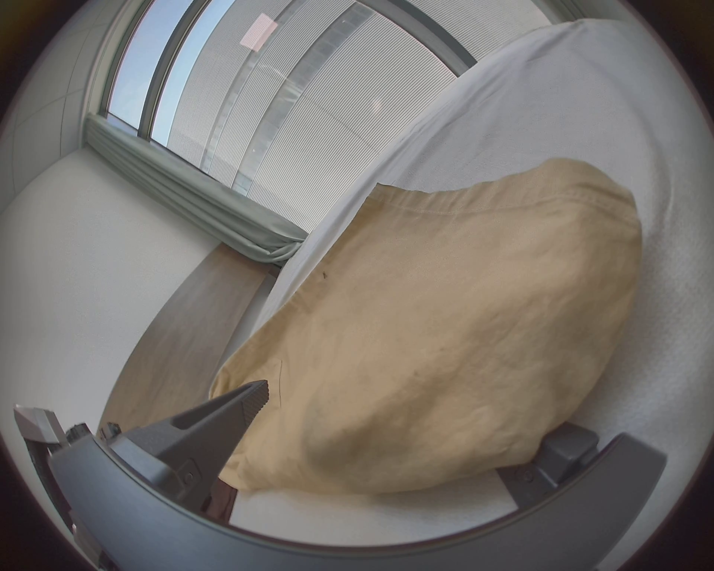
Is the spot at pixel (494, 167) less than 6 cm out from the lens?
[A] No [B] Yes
A
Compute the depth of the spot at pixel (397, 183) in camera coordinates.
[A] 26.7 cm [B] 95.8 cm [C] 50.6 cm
A
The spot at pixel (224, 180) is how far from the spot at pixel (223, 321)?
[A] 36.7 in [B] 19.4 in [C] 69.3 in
A
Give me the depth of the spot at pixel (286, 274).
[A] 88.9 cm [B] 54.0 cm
A
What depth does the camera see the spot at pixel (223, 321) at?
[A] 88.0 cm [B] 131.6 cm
A
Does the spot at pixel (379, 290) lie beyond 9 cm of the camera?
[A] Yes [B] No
A
